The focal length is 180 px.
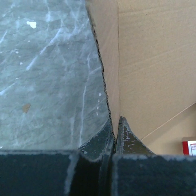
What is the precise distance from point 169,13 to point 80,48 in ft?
0.534

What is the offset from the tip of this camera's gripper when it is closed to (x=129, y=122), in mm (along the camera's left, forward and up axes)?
(-16, 37, -7)

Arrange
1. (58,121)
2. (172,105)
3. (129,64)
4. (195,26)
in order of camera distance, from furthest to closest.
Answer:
(58,121) > (172,105) > (195,26) > (129,64)

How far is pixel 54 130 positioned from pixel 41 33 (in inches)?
5.44

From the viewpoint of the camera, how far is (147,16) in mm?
129

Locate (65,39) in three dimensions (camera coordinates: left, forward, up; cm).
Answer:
(4.7, 27.4, 8.7)

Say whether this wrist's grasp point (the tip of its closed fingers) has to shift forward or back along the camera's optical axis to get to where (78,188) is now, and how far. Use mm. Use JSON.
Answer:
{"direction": "back", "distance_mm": 110}

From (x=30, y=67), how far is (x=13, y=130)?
8.2cm

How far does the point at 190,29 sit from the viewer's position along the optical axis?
0.535 feet

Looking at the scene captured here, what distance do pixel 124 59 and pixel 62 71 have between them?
0.141m

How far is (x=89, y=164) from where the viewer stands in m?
0.042

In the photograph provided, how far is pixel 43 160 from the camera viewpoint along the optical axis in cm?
3.5

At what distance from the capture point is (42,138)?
0.229m

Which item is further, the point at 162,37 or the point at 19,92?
the point at 19,92

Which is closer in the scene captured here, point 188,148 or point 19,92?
point 19,92

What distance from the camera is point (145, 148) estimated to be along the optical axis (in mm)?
78

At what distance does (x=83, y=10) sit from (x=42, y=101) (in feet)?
0.539

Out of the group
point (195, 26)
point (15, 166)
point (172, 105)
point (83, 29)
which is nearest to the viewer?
point (15, 166)

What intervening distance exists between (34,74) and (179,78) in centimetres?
18.5

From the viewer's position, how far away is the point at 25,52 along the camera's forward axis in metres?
0.251

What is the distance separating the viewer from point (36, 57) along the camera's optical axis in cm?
25.4

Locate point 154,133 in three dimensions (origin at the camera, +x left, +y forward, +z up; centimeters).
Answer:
(-9.5, 28.3, -5.8)

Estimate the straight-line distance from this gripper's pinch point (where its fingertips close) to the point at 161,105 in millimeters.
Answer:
80

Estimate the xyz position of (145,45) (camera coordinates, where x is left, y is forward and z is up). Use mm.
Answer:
(-40, 142, 44)

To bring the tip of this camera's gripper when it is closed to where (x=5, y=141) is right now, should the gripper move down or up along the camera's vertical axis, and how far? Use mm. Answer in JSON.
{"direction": "down", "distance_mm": 31}

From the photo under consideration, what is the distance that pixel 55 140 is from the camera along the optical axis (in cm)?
23.3

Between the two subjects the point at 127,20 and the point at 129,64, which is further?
the point at 129,64
